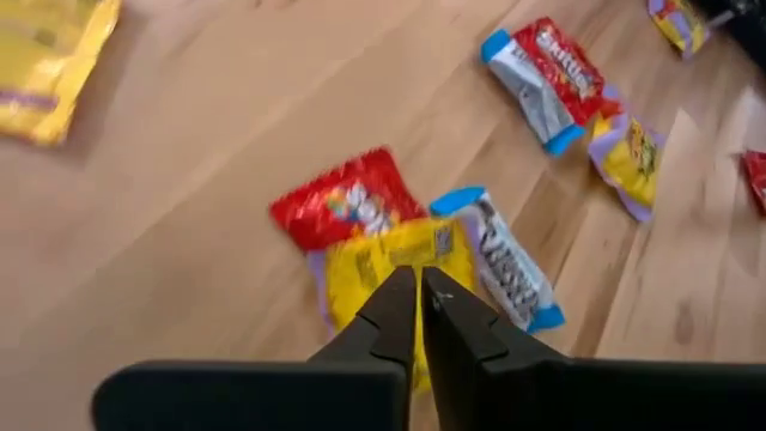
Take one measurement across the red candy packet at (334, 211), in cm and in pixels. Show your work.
Actual span ~ 6.3 cm
Edges: (288, 232), (402, 181)
Span in the image = sqrt((402 - 288)**2 + (232 - 181)**2) = 125 px
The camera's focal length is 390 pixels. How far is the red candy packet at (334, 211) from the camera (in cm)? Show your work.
Depth = focal length * actual span / span in the image = 390 * 6.3 / 125 = 19.7 cm
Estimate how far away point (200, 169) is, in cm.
16.8
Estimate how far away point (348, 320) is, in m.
0.160
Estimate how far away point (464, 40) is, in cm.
26.3
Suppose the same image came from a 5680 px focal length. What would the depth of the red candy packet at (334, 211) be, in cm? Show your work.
Depth = focal length * actual span / span in the image = 5680 * 6.3 / 125 = 286.3 cm
